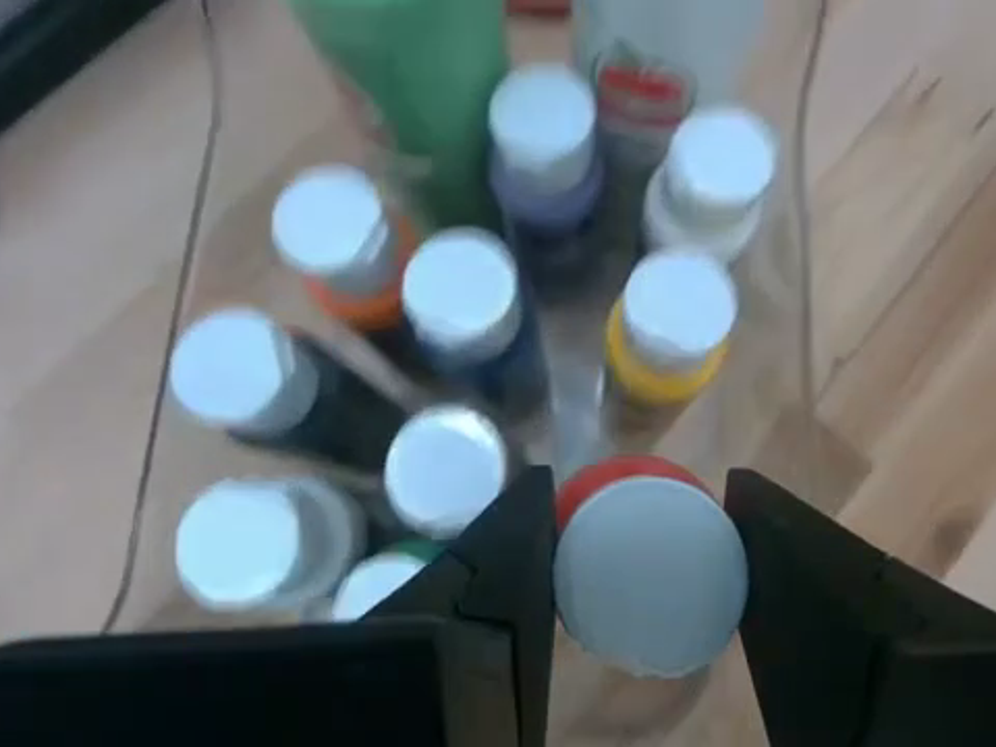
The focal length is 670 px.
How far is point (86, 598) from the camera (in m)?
0.236
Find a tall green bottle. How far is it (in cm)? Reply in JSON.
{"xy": [416, 50], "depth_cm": 15.3}
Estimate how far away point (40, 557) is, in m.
0.238
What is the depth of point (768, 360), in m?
0.264
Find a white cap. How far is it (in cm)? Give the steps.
Position in the image: (239, 370)
Edge pixels: (243, 308), (243, 430)
Apparent size = 430 − 308 = 122 px
True size ≈ 2.8 cm
Depth = focal length × true size ÷ apparent size = 670 × 2.8 ÷ 122 = 15.4 cm
